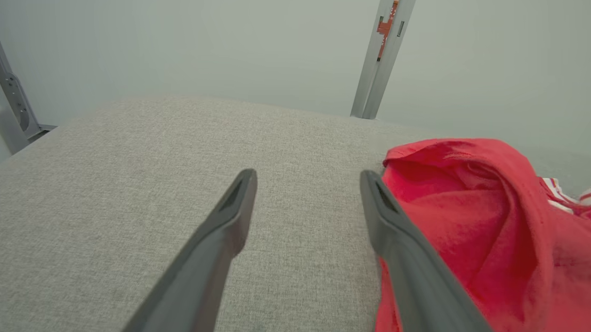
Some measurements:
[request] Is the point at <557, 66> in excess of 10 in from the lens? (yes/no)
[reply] yes
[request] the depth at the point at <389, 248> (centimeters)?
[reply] 7.7 cm
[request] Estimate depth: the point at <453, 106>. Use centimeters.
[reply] 71.5 cm
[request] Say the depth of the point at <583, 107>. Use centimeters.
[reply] 69.9 cm
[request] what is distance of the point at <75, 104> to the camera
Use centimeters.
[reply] 75.0 cm
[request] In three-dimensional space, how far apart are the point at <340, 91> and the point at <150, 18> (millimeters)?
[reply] 507 mm
